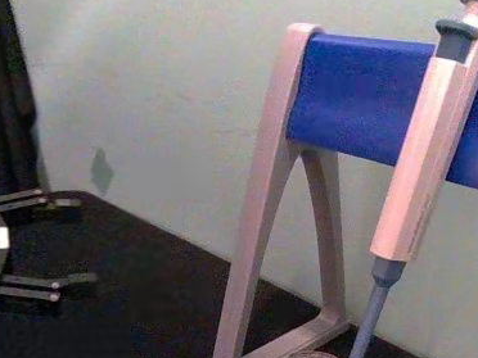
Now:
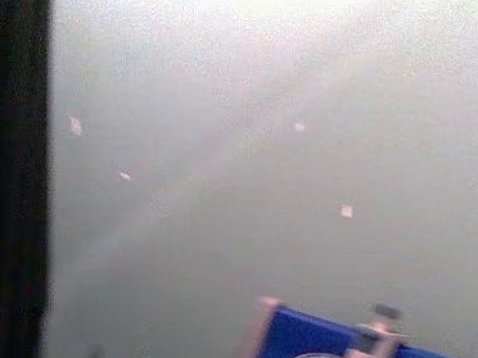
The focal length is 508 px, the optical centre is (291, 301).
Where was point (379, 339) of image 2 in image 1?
[469, 35]
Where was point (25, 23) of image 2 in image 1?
out of view
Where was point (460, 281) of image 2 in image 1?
out of view
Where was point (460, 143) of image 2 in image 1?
out of view
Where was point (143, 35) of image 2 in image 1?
out of view
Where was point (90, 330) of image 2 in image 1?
[86, 129]
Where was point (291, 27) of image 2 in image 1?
out of view
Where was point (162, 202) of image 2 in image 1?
out of view
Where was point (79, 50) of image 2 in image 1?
out of view
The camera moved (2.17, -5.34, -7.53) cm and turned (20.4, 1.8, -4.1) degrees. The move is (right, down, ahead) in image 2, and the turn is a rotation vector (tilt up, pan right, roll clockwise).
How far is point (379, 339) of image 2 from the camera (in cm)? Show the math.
Same point in image 1: (469, 35)
Lens distortion: small
Without the rotation = (469, 35) rotated by (-20.4, -1.8, 4.1) degrees = (444, 249)
Disparity in y = 249 - 339 = -90 px
Pixels from centre = 249 - 301 = -52 px
Depth = (focal length · move down - pixels from centre · move ahead) / disparity = (508 · (-5.34) - (-52) · (-7.53)) / (-90) = (-2712.72 - 391.56) / (-90) = -3104.28 / (-90) = 34.5 cm
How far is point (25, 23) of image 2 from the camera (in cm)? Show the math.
Same point in image 1: out of view, so can't triangulate
Estimated depth ≈ 90.6 cm
